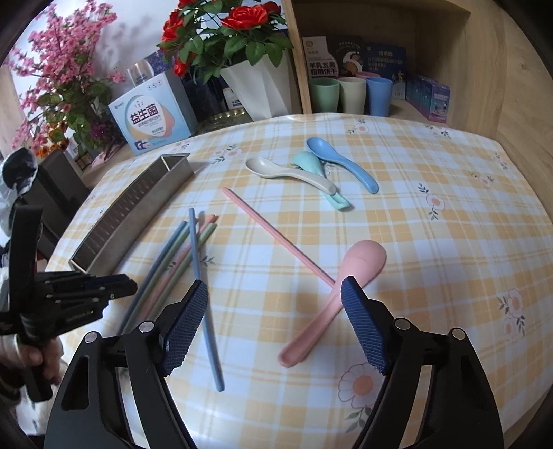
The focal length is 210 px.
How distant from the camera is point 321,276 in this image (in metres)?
0.197

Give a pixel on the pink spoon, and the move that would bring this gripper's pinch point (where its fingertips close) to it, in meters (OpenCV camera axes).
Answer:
(363, 259), offset (0.083, -0.008, 0.056)

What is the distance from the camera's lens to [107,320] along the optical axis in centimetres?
20.3

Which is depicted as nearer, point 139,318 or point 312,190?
point 139,318

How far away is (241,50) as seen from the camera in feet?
1.013

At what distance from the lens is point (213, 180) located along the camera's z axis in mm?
342

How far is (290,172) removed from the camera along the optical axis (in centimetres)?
27.9

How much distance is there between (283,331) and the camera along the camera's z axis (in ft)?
0.562

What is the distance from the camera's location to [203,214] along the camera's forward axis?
292 millimetres

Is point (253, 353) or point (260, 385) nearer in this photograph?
point (260, 385)

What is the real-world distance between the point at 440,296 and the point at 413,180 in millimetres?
175

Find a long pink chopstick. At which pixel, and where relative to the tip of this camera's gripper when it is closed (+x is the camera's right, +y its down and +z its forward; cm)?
[276,235], offset (0.3, -3.0, 10.8)

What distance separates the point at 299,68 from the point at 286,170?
0.243 m

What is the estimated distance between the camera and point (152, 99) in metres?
0.481

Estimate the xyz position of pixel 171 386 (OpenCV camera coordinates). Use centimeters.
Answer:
(-9.8, 15.2, 14.7)

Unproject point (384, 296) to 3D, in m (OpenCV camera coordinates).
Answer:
(0.102, 0.062, 0.169)

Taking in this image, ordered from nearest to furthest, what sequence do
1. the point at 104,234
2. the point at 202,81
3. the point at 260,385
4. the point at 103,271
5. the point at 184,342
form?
the point at 184,342, the point at 260,385, the point at 103,271, the point at 104,234, the point at 202,81

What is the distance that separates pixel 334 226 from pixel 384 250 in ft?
0.206

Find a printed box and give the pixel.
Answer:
(151, 121)

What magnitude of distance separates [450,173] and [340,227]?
0.233 metres
